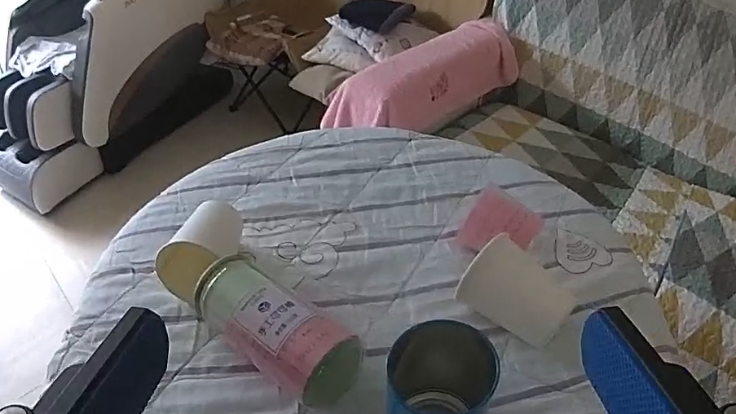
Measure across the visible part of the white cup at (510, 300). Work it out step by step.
Actual size ≈ 6.2 cm
Opposite edges: (493, 322), (540, 265)
Size in pixels = √((540 − 493)² + (322 − 265)²) = 74 px
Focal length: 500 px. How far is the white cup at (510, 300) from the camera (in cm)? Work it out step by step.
Depth = focal length × actual size / size in pixels = 500 × 6.2 / 74 = 41.9 cm
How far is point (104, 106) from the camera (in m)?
1.656
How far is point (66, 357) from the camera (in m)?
0.378
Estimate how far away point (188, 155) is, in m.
1.958
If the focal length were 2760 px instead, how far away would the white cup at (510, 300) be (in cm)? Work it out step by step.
Depth = focal length × actual size / size in pixels = 2760 × 6.2 / 74 = 231.2 cm
